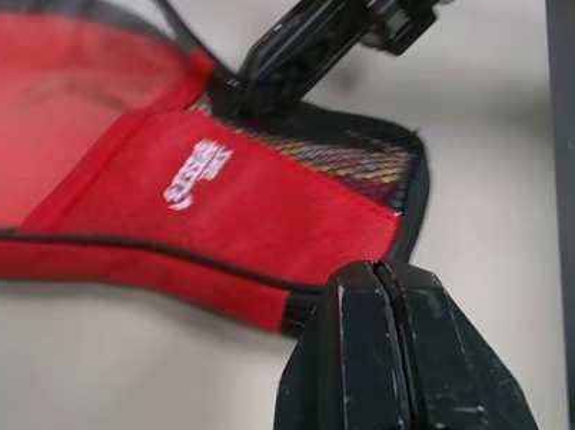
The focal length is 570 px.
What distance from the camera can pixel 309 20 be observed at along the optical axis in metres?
0.23

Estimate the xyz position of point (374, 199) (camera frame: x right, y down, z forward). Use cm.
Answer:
(3.1, -0.5, 19.9)

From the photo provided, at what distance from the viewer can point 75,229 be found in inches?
7.23

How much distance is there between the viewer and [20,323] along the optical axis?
18.1 cm

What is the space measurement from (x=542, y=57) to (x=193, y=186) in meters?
0.26

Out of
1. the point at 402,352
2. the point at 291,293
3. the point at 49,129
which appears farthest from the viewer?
the point at 49,129

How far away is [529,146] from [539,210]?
0.04 metres

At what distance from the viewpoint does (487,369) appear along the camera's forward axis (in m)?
0.07

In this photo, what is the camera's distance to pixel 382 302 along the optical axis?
2.91 inches

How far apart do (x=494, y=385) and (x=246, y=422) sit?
11.9 centimetres

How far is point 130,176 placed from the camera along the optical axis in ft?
0.65

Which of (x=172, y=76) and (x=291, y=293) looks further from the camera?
(x=172, y=76)

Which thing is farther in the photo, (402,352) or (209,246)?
(209,246)

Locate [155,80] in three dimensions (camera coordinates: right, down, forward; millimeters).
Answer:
(-57, -58, 249)

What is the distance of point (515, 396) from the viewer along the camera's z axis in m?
0.06

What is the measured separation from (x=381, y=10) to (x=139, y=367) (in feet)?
0.53

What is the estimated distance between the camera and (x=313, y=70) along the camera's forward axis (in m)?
0.24

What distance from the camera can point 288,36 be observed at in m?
0.23

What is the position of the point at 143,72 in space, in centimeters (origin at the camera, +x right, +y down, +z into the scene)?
(-6.2, -6.2, 25.2)

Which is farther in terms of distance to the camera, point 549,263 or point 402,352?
point 549,263

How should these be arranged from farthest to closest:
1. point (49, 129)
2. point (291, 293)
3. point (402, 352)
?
point (49, 129)
point (291, 293)
point (402, 352)

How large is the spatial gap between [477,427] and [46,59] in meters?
0.24

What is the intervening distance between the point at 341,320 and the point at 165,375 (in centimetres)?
12.0
